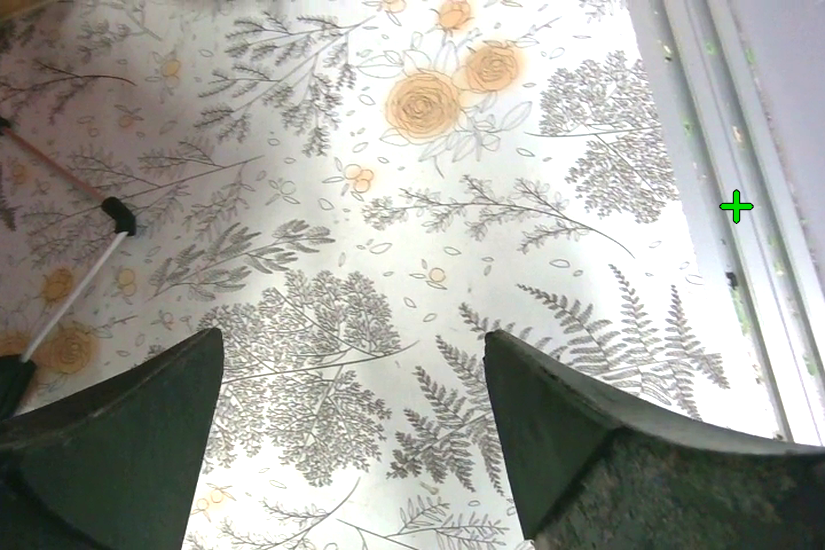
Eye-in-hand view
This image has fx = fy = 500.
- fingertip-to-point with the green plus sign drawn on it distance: 0.22 m
